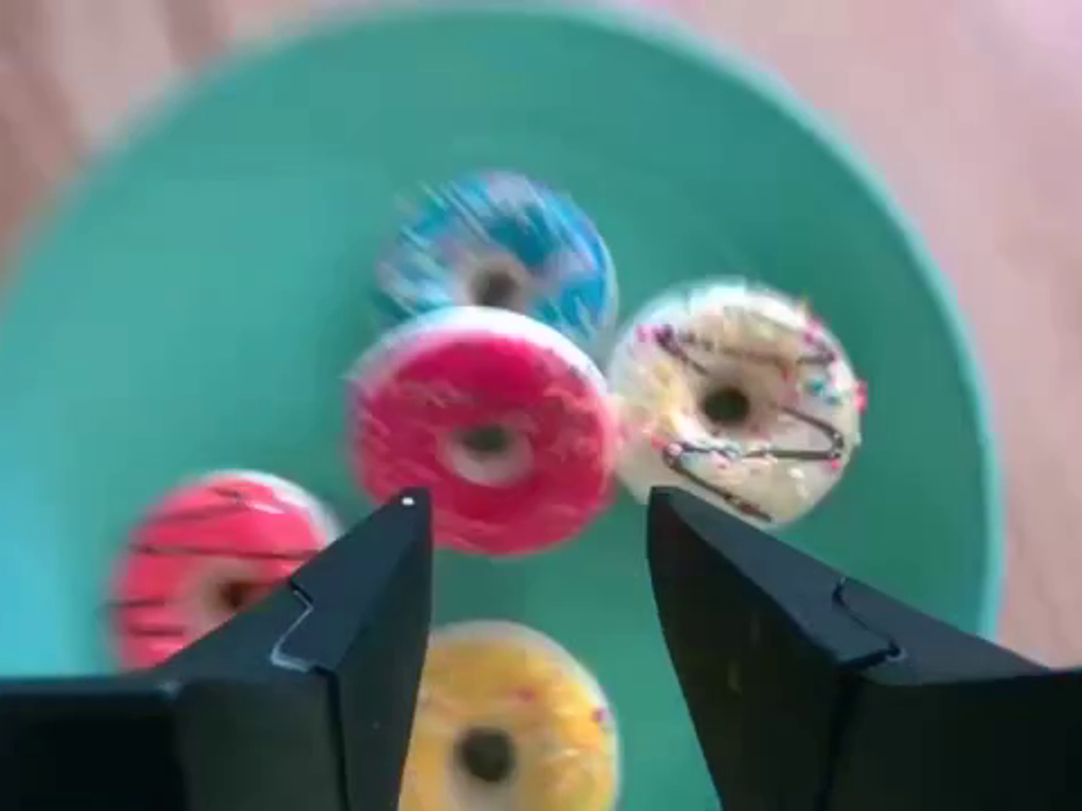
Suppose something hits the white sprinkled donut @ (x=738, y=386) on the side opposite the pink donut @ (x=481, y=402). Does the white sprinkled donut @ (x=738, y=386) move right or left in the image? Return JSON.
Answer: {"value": "left"}
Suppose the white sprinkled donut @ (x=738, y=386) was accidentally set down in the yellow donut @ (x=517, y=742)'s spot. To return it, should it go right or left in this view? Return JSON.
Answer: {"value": "right"}
